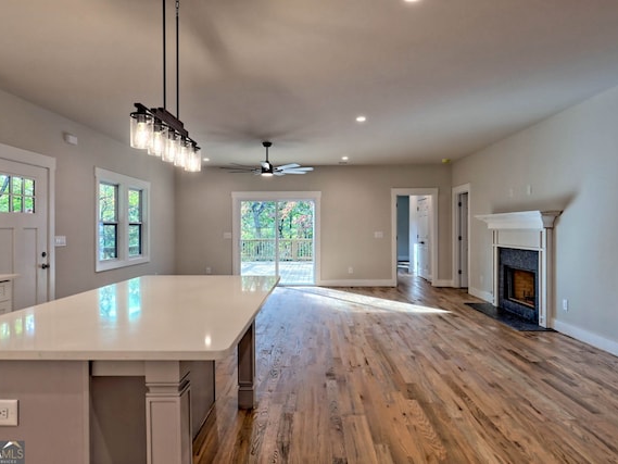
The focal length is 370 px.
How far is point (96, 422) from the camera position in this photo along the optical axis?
128cm

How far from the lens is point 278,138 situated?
5.43m

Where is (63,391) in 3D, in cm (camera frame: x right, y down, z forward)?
(-82, 53, 122)

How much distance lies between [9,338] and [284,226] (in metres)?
6.80

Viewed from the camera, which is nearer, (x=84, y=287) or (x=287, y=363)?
(x=287, y=363)

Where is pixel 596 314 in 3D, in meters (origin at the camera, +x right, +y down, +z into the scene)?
(2.92, 0.84, 3.80)

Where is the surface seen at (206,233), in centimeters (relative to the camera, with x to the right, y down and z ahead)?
(-220, 2, 793)

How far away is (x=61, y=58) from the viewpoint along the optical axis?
288 centimetres

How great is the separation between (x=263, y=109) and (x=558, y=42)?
2711 millimetres

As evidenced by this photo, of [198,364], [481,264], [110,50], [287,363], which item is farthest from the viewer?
[481,264]

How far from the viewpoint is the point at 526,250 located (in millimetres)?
4915

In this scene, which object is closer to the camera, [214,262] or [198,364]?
[198,364]

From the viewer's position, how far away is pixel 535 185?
4.81 m

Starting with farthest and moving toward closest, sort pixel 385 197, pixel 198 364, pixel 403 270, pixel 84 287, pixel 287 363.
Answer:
pixel 403 270, pixel 385 197, pixel 84 287, pixel 287 363, pixel 198 364

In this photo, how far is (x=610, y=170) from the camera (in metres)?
3.62

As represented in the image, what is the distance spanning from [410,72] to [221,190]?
217 inches

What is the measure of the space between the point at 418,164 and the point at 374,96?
4.30 meters

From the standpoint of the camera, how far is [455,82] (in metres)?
3.38

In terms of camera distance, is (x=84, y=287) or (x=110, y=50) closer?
(x=110, y=50)

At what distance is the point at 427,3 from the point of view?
7.25 ft

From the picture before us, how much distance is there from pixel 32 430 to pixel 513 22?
10.7 ft

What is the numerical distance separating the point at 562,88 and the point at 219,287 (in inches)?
144

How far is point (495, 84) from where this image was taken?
344 centimetres
